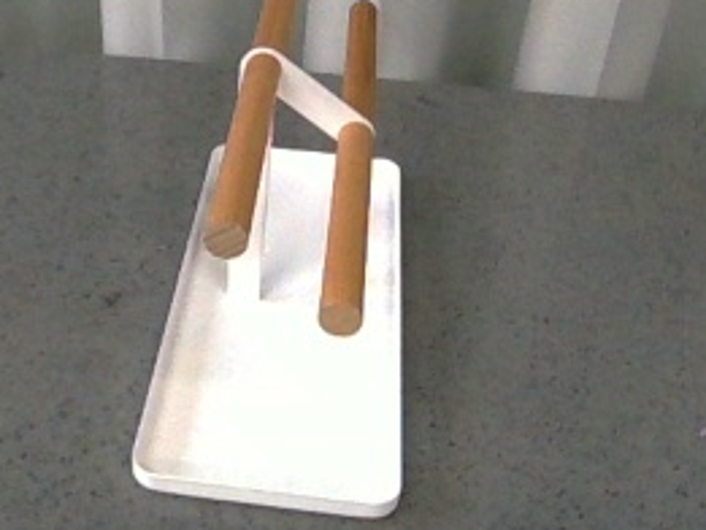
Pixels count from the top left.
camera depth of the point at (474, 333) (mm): 542
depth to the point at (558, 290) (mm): 576
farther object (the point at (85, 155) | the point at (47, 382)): point at (85, 155)
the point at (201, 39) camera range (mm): 739
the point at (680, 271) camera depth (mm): 600
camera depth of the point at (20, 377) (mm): 485
